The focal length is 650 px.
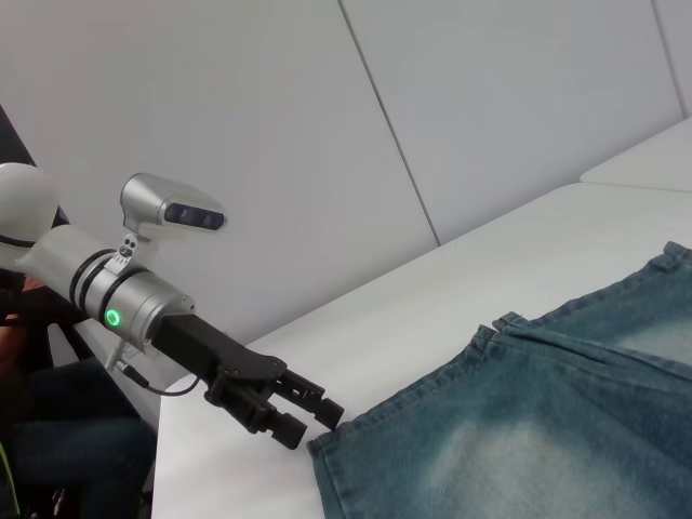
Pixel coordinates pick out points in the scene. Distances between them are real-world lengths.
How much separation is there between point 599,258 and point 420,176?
11.01 inches

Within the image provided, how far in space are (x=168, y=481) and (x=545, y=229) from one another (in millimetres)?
464

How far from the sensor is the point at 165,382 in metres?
0.804

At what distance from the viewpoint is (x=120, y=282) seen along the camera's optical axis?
511 mm

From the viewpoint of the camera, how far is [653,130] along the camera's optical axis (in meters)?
0.882

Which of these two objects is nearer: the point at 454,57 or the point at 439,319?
the point at 439,319

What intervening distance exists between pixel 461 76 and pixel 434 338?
1.207ft

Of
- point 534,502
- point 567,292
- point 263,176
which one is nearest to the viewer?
point 534,502

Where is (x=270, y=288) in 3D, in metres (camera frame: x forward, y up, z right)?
(0.812, -0.034, -0.102)

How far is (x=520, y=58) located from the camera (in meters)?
0.816

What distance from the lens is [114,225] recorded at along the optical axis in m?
0.749

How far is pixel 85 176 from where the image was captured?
0.729m

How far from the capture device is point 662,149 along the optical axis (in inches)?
32.03

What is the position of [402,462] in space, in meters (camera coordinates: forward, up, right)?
(0.437, -0.134, 0.033)

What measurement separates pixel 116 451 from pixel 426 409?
840 mm

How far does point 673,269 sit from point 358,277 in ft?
1.311

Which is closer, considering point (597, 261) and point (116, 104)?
point (597, 261)

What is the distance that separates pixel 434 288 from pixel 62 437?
0.777 metres

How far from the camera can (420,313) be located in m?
0.661

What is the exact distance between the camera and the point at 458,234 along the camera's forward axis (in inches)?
33.53

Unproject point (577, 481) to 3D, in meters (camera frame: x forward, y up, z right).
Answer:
(0.355, -0.119, 0.121)

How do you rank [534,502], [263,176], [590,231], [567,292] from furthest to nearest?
[263,176] > [590,231] > [567,292] > [534,502]

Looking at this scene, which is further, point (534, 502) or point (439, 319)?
point (439, 319)
